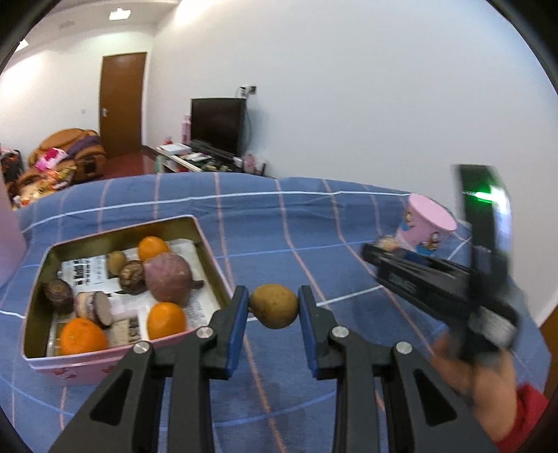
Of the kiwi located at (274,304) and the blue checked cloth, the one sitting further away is the blue checked cloth.
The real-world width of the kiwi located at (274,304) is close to 2.7 centimetres.
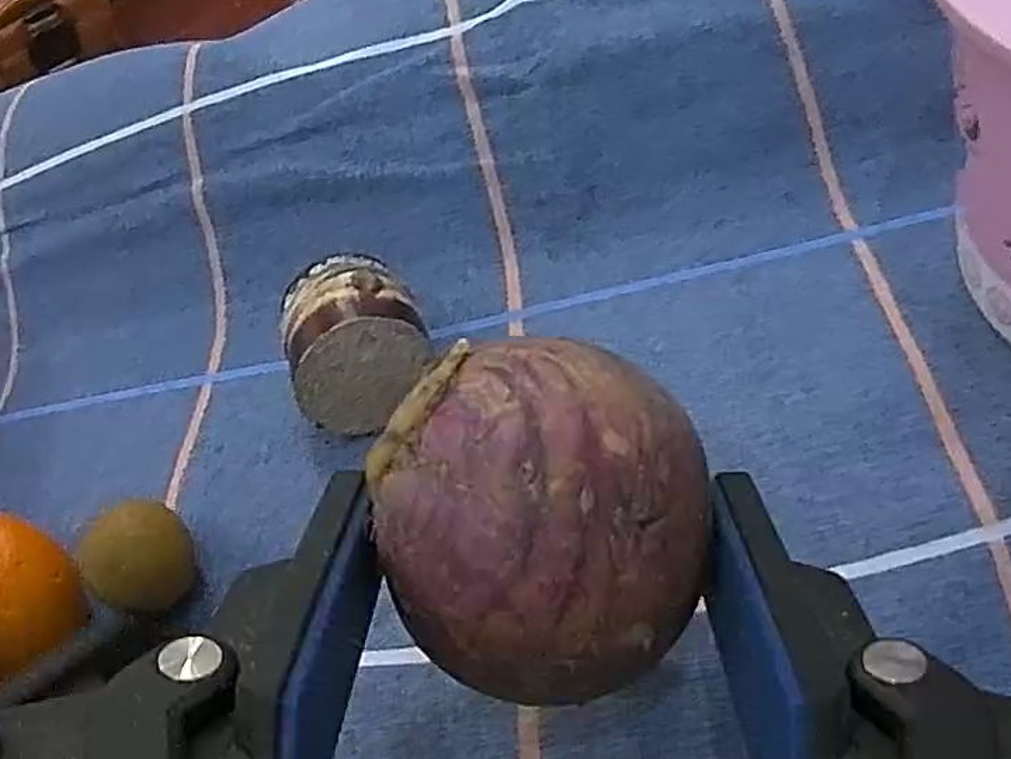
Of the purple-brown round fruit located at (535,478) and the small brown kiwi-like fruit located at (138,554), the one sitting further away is the small brown kiwi-like fruit.
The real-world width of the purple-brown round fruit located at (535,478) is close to 4.1 centimetres.
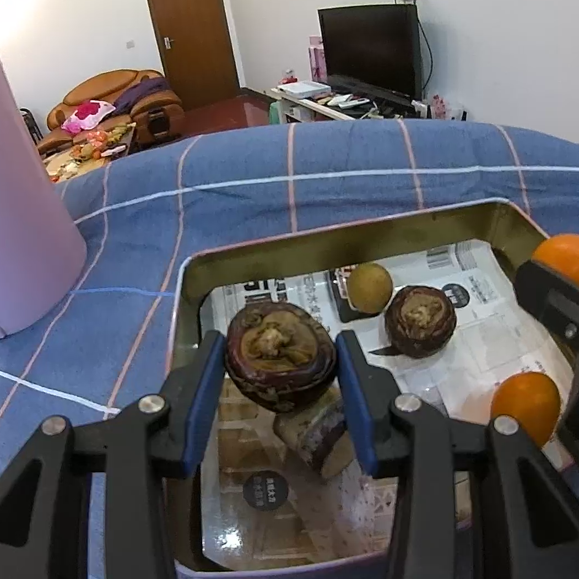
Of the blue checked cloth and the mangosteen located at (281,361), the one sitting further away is the blue checked cloth.
